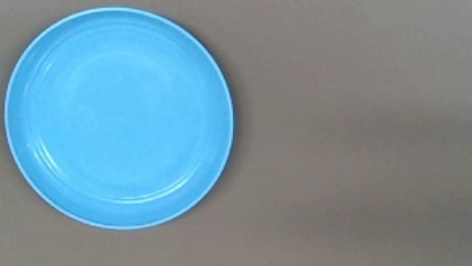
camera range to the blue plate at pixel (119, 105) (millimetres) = 539
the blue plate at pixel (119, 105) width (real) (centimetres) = 20
